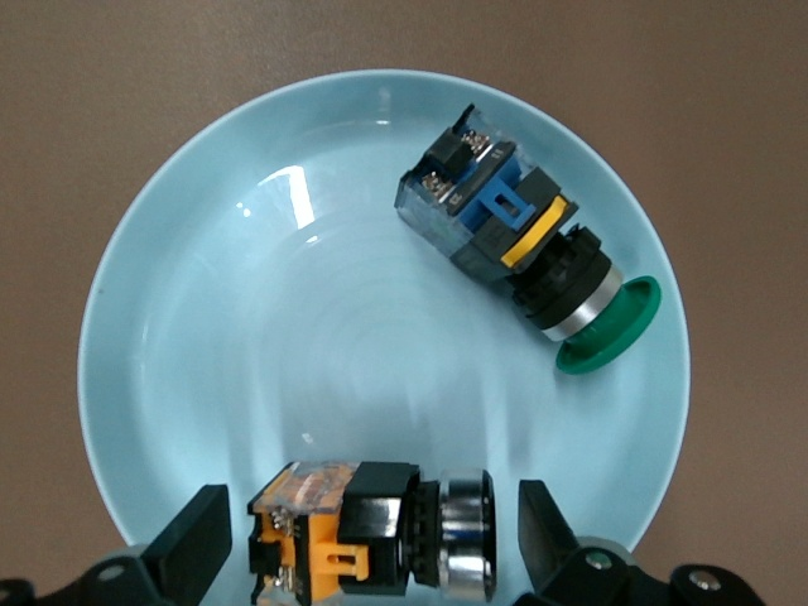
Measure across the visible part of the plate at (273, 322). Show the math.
True size ~ 18.2 cm
Edge pixels: (81, 337), (686, 337)
Size in pixels = 686 - 81 = 605 px
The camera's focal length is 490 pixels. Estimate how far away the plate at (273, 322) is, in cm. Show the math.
Depth = focal length * true size / size in pixels = 490 * 18.2 / 605 = 14.7 cm
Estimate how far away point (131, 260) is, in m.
0.15
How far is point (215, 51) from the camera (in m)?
0.16
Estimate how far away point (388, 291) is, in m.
0.17
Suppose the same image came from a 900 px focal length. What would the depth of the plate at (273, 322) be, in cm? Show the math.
Depth = focal length * true size / size in pixels = 900 * 18.2 / 605 = 27.1 cm
